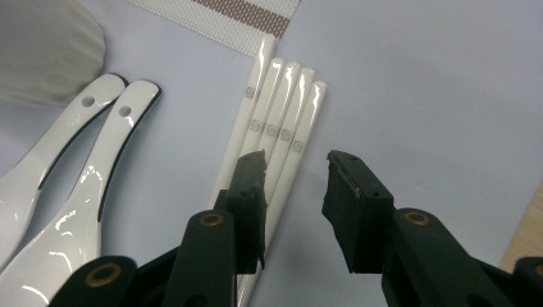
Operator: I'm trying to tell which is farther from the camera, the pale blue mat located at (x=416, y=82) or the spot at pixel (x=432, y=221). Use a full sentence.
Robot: Of the pale blue mat located at (x=416, y=82) and the spot at pixel (x=432, y=221), the one farther from the camera is the pale blue mat located at (x=416, y=82).
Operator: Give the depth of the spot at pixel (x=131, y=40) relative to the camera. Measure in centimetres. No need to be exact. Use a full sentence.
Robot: The z-distance from the camera to the spot at pixel (x=131, y=40) is 15 cm.
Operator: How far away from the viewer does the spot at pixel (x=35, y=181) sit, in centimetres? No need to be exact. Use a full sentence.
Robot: In this image, the depth of the spot at pixel (x=35, y=181) is roughly 14 cm.
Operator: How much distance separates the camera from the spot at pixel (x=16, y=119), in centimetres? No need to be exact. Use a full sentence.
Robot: Relative to the camera, the spot at pixel (x=16, y=119) sits at a depth of 16 cm.
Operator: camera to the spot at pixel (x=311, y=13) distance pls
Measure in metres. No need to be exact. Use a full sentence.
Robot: The spot at pixel (x=311, y=13) sits 0.14 m from the camera.
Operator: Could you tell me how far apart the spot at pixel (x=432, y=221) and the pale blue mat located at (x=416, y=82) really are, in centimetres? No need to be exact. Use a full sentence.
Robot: The estimated distance from the pale blue mat located at (x=416, y=82) to the spot at pixel (x=432, y=221) is 9 cm.
